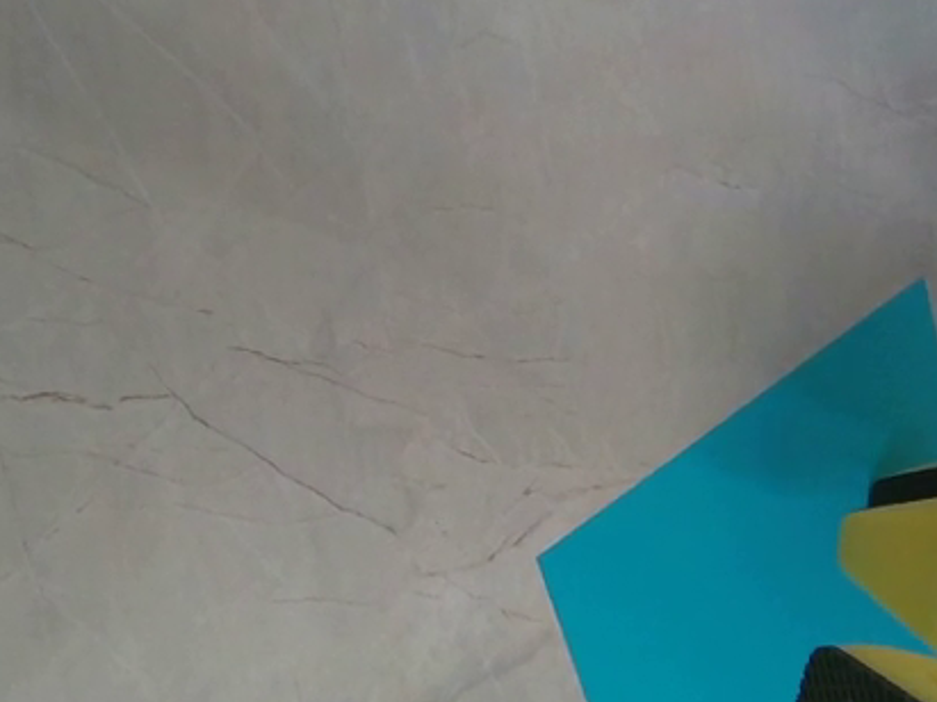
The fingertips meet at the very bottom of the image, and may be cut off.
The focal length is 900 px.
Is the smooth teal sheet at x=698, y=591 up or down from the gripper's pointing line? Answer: Down
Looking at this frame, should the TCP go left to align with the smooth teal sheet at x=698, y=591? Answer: No
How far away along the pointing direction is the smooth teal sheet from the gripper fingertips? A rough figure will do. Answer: 0.12 m
